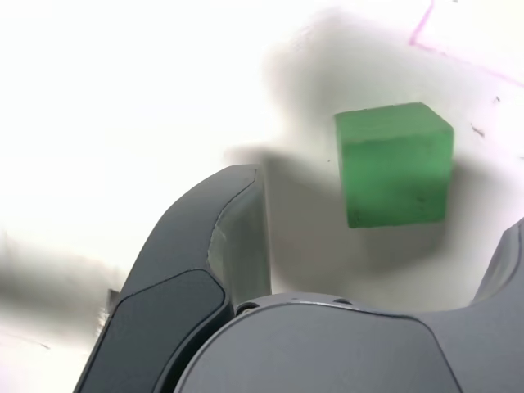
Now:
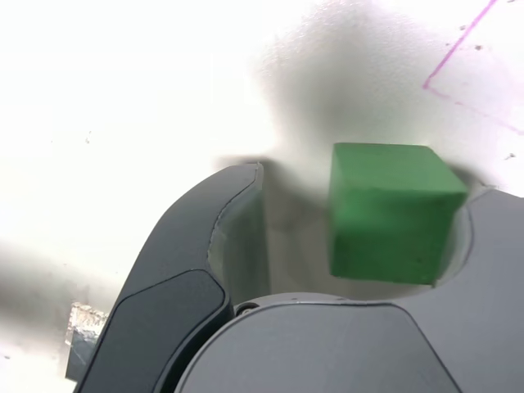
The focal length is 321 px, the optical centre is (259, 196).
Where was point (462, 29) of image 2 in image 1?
out of view
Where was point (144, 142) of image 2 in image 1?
[164, 129]
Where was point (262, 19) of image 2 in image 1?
[260, 2]
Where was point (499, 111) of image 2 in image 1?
[481, 58]
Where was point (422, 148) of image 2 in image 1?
[415, 104]
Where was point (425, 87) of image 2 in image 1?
[412, 43]
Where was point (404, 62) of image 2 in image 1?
[389, 25]
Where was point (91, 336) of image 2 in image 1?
hidden
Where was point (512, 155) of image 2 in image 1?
[497, 98]
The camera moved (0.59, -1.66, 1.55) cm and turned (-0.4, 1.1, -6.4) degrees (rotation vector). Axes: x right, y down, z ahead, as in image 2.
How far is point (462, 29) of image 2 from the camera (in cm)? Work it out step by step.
Match in image 1: out of view, so can't triangulate
Estimated depth ≈ 11.1 cm
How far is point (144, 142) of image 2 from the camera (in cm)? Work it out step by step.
Match in image 1: (164, 129)
Lens distortion: small
Corrected for the turn = (164, 129) rotated by (0.4, -1.1, 6.4) degrees = (165, 116)
Parallax in y = 116 - 142 = -26 px
Pixels from centre = 116 - 196 = -80 px
Depth = (focal length * move down - pixels from centre * move ahead) / parallax = (321 * (-1.66) - (-80) * 1.55) / (-26) = (-532.86 - (-124)) / (-26) = -408.86 / (-26) = 15.7 cm
